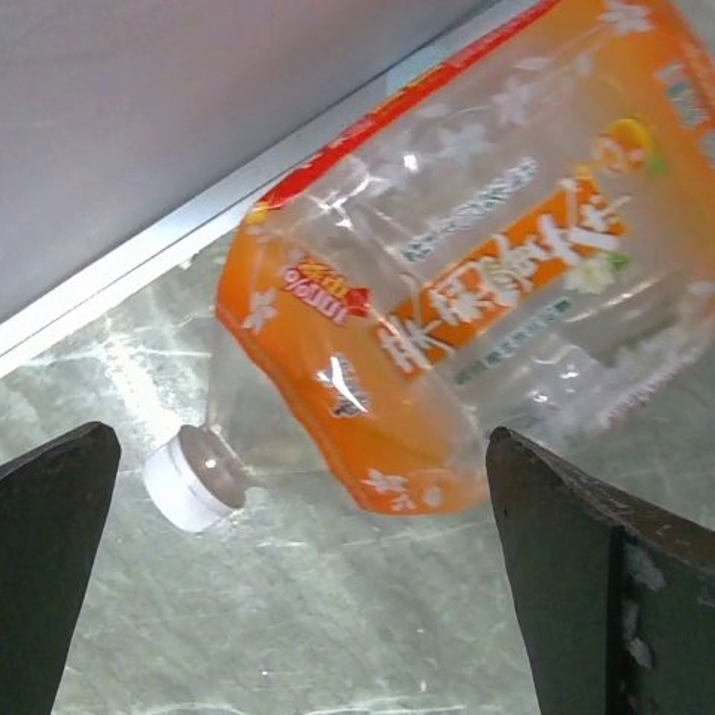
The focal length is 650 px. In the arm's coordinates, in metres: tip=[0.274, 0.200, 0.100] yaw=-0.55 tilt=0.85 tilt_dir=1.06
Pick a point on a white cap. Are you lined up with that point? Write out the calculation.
White cap: at (185, 499)
Spot straight below the gripper: (306, 425)
Error right in the picture ≈ -0.037 m
Error up in the picture ≈ -0.025 m
Picture right, in the arm's axes = (cos(yaw), sin(yaw)) = (cos(-0.55), sin(-0.55)) = (0.853, -0.523)
Picture up, in the arm's axes = (-sin(yaw), cos(yaw)) = (0.523, 0.853)
Move = error right · picture right + error up · picture up = -0.037 · (0.853, -0.523) + (-0.025) · (0.523, 0.853) = (-0.045, -0.002) m
Goal = tip + move = (0.274, 0.200) + (-0.045, -0.002) = (0.229, 0.198) m
Length of the move = √((-0.045)² + (-0.002)²) = 0.045 m
Lined up (within 0.02 m)? 0.045 ≥ 0.02, so no
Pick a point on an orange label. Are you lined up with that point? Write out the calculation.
Orange label: at (373, 341)
Spot straight below the gripper: (306, 425)
Error right in the picture ≈ 0.017 m
Error up in the picture ≈ 0.022 m
Picture right, in the arm's axes = (cos(yaw), sin(yaw)) = (cos(-0.55), sin(-0.55)) = (0.853, -0.523)
Picture up, in the arm's axes = (-sin(yaw), cos(yaw)) = (0.523, 0.853)
Move = error right · picture right + error up · picture up = 0.017 · (0.853, -0.523) + 0.022 · (0.523, 0.853) = (0.026, 0.010) m
Goal = tip + move = (0.274, 0.200) + (0.026, 0.010) = (0.300, 0.210) m
Length of the move = √(0.026² + 0.010²) = 0.028 m
Lined up (within 0.02 m)? 0.028 ≥ 0.02, so no
